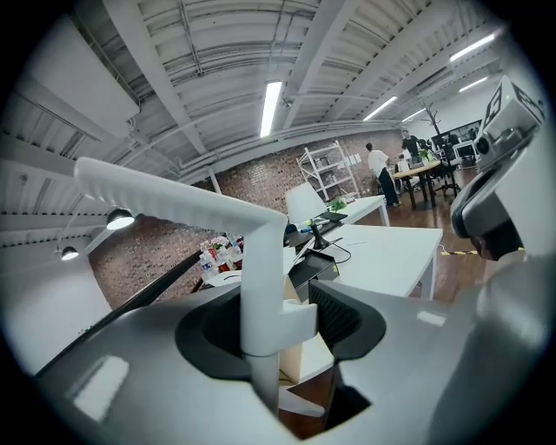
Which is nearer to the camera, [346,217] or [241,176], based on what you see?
[346,217]

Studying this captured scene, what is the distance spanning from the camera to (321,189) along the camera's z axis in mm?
3264

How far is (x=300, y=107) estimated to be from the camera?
2551 millimetres

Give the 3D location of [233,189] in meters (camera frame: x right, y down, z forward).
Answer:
(-1.102, -0.675, 3.032)

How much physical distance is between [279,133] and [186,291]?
456.0 centimetres

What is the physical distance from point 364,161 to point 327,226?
432.3 cm

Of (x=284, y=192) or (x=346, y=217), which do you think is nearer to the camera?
(x=346, y=217)

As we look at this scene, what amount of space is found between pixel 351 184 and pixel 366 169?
1063 mm

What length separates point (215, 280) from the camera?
47.1 cm

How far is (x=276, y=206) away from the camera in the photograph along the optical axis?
10.705 feet

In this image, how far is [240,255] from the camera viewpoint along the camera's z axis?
938 mm

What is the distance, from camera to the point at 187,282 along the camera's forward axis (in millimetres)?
2726

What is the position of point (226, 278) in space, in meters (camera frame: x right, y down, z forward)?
(-0.220, 0.254, 0.499)

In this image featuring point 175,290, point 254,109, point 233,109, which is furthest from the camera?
point 175,290

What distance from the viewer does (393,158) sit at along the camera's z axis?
4.351 m

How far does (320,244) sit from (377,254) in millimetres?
326

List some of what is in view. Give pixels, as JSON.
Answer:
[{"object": "dustpan", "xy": [174, 195]}]

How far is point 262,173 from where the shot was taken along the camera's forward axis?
3.200 m
